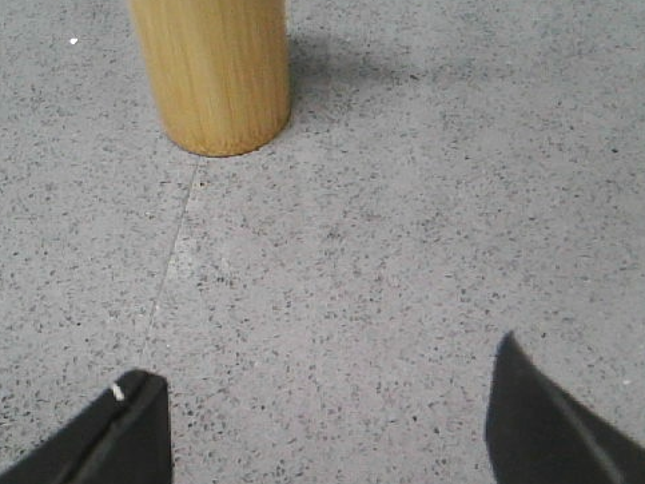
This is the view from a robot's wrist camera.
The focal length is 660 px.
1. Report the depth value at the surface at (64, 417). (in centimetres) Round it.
approx. 29 centimetres
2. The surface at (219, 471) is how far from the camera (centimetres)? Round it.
approx. 28 centimetres
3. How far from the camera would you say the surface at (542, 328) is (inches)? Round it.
approx. 12 inches
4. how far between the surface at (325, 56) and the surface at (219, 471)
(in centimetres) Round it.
approx. 27 centimetres
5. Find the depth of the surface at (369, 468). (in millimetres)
approx. 276 millimetres
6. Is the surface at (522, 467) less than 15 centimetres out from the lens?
yep
